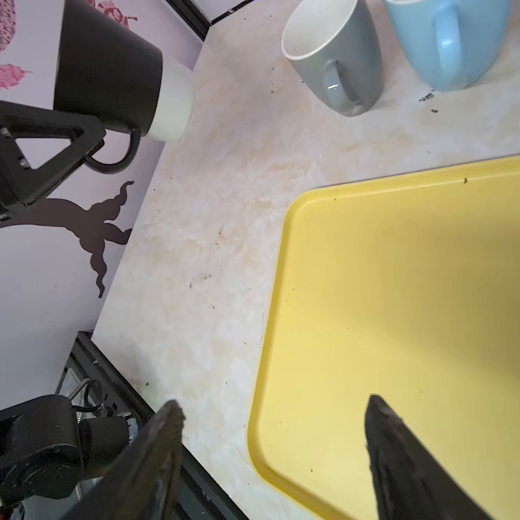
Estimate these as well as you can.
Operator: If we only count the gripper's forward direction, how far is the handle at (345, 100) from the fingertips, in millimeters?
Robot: 246 mm in the pointing direction.
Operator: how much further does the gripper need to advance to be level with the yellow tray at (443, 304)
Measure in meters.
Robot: Roughly 0.123 m ahead of the tips.
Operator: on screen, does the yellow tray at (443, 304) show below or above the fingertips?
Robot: The yellow tray at (443, 304) appears above the fingertips in the photo.
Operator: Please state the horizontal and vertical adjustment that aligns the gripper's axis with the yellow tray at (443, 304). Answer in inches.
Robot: Move the gripper 5.2 in to the right and 1.9 in down.
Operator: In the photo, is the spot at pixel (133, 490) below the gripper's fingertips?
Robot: Yes.
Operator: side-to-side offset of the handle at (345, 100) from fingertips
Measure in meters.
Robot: It's 0.067 m to the right.
